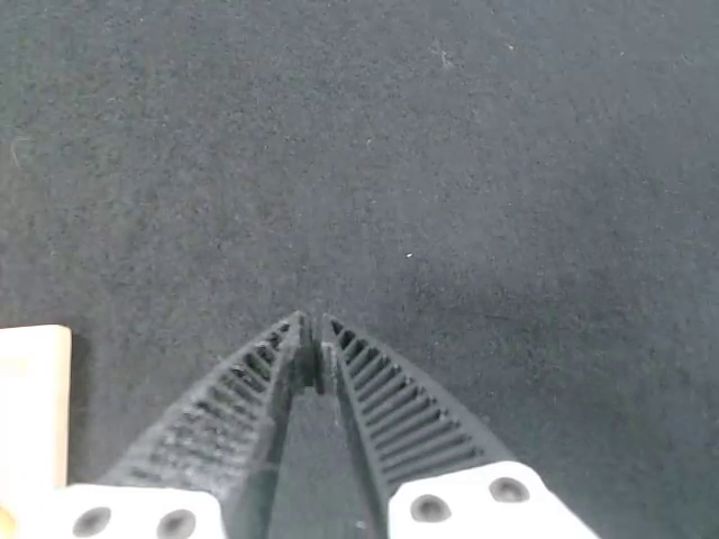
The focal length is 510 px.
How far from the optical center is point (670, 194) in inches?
7.50

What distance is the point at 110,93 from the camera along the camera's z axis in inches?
7.66

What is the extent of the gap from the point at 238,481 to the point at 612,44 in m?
0.216

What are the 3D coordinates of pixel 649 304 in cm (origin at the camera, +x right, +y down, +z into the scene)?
(10.3, 1.5, 17.8)

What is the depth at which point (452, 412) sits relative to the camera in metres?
0.096

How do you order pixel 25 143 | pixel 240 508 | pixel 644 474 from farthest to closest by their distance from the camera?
pixel 25 143 → pixel 644 474 → pixel 240 508

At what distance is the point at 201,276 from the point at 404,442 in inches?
4.28

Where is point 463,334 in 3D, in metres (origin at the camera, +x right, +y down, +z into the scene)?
(0.038, 0.025, 0.174)

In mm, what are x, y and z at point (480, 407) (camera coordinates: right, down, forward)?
(42, 48, 167)

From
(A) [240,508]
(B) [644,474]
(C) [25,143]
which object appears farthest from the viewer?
(C) [25,143]

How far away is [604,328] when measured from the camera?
0.576 feet

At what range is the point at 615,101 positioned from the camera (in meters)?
0.201

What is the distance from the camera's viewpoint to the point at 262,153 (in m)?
0.190

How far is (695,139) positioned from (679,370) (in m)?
0.090

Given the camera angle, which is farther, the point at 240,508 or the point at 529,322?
the point at 529,322

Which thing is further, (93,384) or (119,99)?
(119,99)

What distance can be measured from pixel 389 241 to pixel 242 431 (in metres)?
0.103

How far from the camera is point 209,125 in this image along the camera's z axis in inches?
7.56

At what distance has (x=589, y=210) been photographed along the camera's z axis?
7.39 inches

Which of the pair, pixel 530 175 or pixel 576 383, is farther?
pixel 530 175

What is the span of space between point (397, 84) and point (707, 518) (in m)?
0.182

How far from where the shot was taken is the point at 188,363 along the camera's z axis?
168mm

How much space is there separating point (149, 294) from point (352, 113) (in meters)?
0.099
